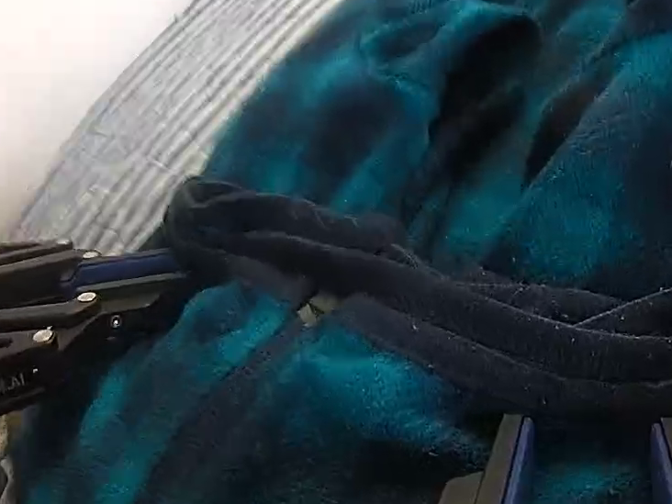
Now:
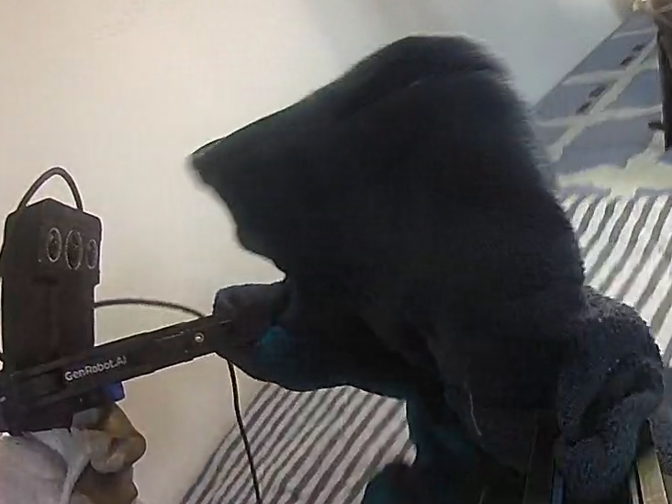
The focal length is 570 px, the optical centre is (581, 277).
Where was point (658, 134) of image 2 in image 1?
out of view
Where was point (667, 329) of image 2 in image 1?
hidden
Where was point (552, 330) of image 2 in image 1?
moved
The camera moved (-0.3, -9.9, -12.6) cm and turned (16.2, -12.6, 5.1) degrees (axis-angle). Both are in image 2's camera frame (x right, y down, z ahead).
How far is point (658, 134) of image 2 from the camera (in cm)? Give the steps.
Match in image 1: out of view, so can't triangulate
Depth ≈ 65.6 cm
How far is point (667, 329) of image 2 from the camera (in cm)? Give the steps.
Match in image 1: hidden, so can't triangulate
Depth ≈ 41.7 cm
